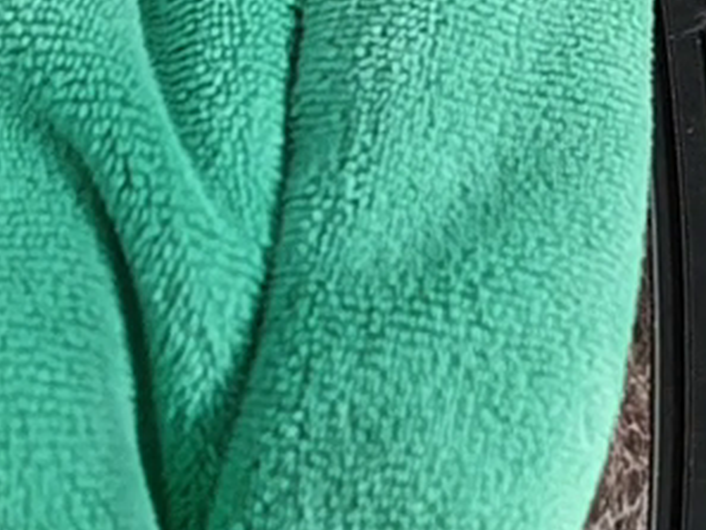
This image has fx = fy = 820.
How far into the scene is pixel (288,117), counting from the camera? No need to be exact.
Answer: 86mm.
Estimate the distance that separates pixel (217,369) and pixel (295,257). No need to be exact.
Answer: 14mm.
How far away from the viewer does pixel (440,255) sit? No need to be exact.
Answer: 80mm.
Give me the range from the camera to pixel (295,257). No need to be exact.
Answer: 82mm.
Can you estimate how far pixel (284,448) is from pixel (288,117)? No need to be exact.
Answer: 34mm.
Between pixel (440,255) and pixel (524,22), how far is it? No need to be exact.
Answer: 28mm.
I'd like the distance from the camera to pixel (60,74). No need to be exact.
Answer: 77mm.
